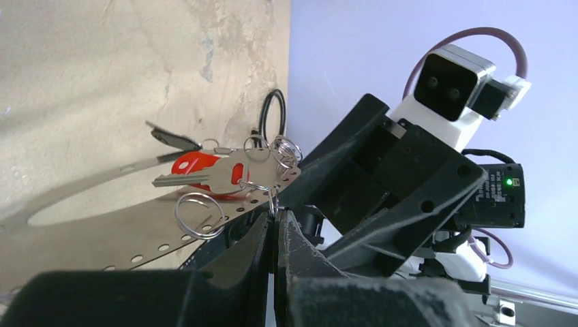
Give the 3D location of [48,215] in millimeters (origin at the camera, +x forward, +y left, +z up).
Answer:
(222, 188, -38)

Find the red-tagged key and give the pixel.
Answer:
(197,163)

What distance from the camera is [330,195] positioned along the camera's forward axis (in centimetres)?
24.2

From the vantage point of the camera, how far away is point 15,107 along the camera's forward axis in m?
0.191

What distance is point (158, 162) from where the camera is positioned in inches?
12.93

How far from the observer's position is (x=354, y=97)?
73.5cm

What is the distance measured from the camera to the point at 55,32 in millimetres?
207

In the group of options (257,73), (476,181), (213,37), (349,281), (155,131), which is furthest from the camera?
(257,73)

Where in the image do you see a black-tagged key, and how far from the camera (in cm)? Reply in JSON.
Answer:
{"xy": [170, 137], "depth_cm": 34.1}

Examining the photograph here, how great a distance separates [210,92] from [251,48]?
14.6cm

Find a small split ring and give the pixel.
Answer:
[272, 197]

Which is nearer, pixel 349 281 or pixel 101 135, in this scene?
pixel 349 281

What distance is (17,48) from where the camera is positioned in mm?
187

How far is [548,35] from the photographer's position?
1.892 ft

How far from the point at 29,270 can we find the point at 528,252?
3.138 feet

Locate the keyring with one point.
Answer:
(219,176)

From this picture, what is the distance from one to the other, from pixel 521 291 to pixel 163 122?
96.0cm

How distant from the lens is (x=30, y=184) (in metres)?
0.207

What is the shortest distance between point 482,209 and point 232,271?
25.0cm

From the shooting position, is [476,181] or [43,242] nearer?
[476,181]

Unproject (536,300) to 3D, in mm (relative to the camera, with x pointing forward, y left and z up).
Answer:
(774, -650, -358)
